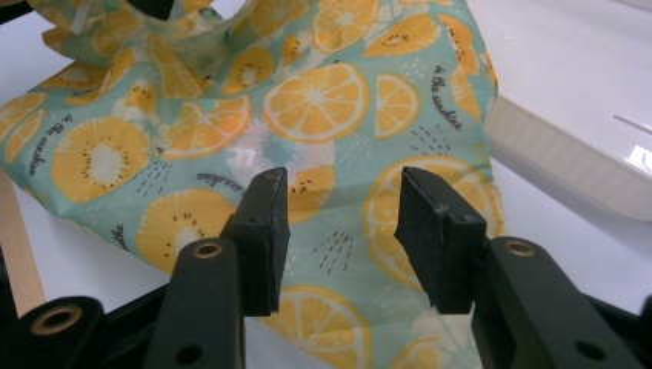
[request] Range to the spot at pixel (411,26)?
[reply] 17.0 cm
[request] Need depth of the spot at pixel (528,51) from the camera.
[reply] 26.5 cm
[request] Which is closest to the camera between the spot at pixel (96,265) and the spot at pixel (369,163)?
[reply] The spot at pixel (369,163)
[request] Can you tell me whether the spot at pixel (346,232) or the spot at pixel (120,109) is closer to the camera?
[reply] The spot at pixel (346,232)
